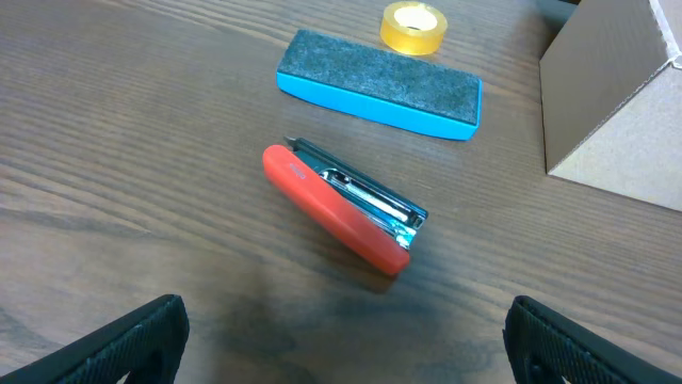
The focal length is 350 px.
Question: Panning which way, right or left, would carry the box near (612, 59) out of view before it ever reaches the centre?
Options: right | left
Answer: left

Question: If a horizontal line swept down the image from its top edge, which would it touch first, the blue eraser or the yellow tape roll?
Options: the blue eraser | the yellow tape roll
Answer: the yellow tape roll

